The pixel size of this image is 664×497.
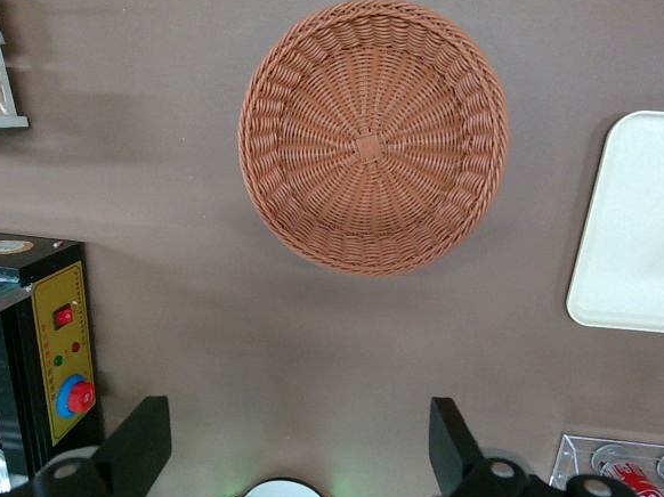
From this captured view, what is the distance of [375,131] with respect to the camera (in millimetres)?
522

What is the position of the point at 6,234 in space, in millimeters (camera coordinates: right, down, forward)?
(-442, -19, 602)

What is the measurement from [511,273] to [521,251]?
3.1 centimetres

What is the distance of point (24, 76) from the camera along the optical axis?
550 mm

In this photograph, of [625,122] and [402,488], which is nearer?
[625,122]

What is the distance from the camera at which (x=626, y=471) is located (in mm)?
594

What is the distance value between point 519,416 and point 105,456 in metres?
0.633

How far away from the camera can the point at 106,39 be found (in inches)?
20.86

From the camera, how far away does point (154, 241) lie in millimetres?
594

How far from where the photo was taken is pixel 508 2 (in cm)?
48.3

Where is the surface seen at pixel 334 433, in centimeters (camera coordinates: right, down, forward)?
(0.4, 27.9, 65.5)

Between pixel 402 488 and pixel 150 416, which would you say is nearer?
pixel 150 416

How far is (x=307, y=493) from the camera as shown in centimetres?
66.4

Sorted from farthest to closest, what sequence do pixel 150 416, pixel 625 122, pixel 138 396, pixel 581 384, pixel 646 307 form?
pixel 138 396
pixel 581 384
pixel 646 307
pixel 625 122
pixel 150 416

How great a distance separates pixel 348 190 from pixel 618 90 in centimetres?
32.4

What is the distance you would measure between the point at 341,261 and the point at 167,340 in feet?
0.970

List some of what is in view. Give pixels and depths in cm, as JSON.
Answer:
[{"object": "black control box", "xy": [48, 348], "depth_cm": 54.1}]

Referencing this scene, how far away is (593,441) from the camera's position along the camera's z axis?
2.031 feet
